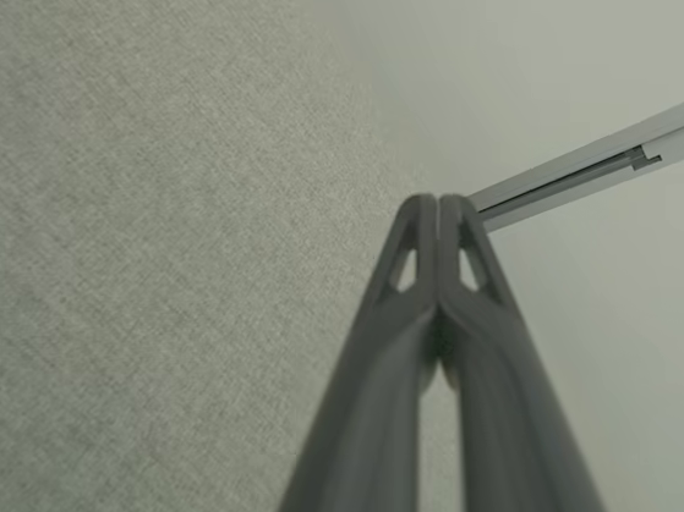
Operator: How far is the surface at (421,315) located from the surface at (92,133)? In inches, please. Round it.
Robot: I get 7 inches.
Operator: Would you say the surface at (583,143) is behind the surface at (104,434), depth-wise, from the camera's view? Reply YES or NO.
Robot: YES
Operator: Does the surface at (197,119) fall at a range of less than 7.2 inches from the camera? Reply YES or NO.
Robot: NO
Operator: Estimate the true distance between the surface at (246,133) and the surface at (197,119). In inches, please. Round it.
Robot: About 1 inch.
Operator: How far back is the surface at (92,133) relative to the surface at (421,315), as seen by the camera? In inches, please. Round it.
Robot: Roughly 5 inches.
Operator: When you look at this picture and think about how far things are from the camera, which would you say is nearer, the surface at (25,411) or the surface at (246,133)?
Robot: The nearer one is the surface at (25,411).
